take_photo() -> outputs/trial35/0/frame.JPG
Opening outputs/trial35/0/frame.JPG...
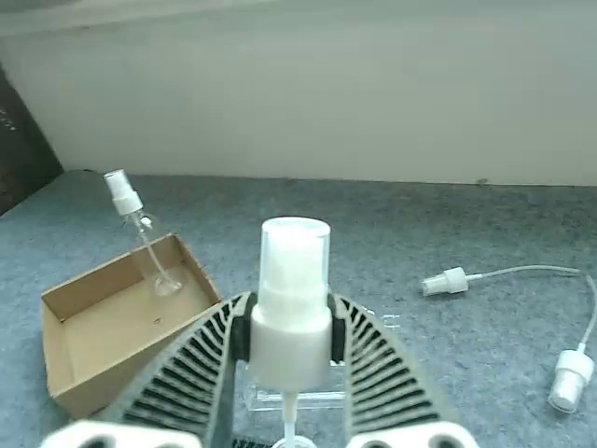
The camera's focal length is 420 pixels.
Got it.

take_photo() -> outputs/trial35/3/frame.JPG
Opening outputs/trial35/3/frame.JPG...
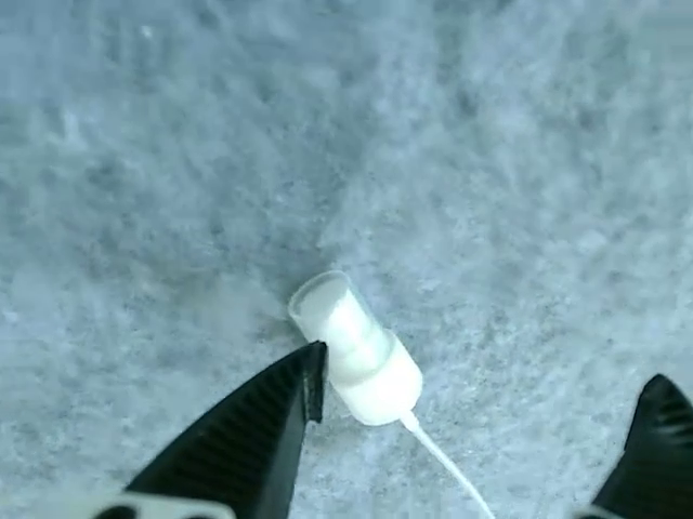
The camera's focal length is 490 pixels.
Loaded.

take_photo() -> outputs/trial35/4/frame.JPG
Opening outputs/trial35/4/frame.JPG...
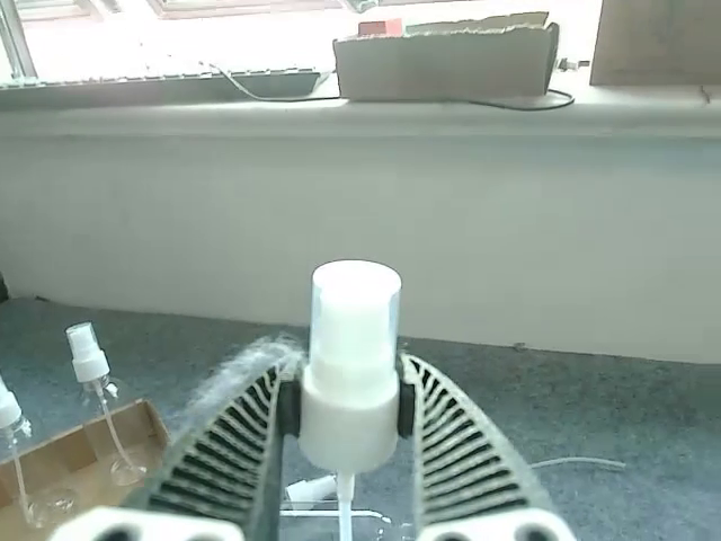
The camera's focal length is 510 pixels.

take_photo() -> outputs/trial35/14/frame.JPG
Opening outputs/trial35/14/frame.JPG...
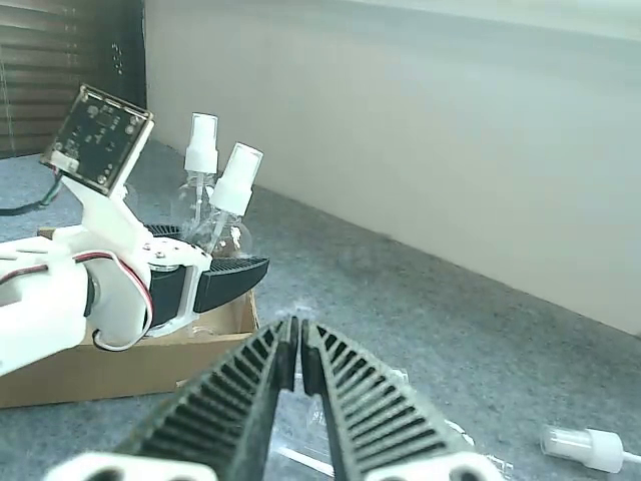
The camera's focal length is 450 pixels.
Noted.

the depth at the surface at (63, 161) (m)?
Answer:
0.184 m
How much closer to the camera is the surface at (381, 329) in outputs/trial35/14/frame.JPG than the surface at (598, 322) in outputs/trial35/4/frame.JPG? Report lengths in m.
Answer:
0.151 m
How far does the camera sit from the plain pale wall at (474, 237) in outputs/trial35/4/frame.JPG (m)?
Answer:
0.505 m
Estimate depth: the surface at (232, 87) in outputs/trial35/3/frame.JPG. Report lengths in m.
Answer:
0.100 m
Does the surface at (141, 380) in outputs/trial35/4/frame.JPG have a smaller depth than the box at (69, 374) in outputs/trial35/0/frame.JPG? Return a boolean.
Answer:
false
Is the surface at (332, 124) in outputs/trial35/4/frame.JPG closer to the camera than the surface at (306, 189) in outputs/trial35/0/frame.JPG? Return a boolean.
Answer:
true
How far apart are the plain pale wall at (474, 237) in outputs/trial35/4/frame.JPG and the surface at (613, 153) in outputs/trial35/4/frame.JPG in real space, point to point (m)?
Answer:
0.142 m
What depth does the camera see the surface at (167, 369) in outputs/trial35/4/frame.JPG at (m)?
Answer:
0.564 m
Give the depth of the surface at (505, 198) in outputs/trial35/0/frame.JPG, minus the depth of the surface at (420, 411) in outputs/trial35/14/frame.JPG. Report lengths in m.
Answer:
0.405 m
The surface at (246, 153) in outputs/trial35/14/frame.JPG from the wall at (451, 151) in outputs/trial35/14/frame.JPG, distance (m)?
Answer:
0.260 m
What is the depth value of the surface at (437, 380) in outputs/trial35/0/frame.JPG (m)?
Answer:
0.335 m
